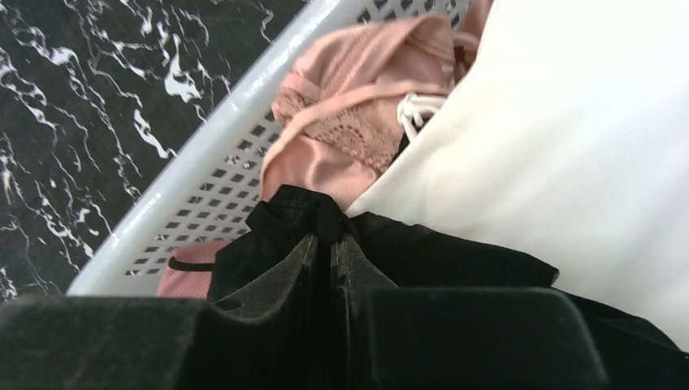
> Which is closest to the camera between the bra near (x=423, y=253) and the surface at (x=87, y=274)?
the bra near (x=423, y=253)
> For the surface at (x=265, y=19) and the surface at (x=501, y=244), whose distance to the camera is larger?
the surface at (x=265, y=19)
> For the log: distance between the surface at (x=295, y=309) and the bra near (x=423, y=253)? A rough figure will do.
7 centimeters
> What distance is the surface at (x=342, y=26) from the camera at? A rough figure will do.
15 centimeters
> Distance of the surface at (x=552, y=87) from the lens? A rough figure will do.
11 centimeters
> Could you estimate how far the surface at (x=295, y=309) is from the camera? A rough figure will do.
8 centimeters
> How far back from the lens is the surface at (x=525, y=114)? A rough figure will do.
12 centimeters
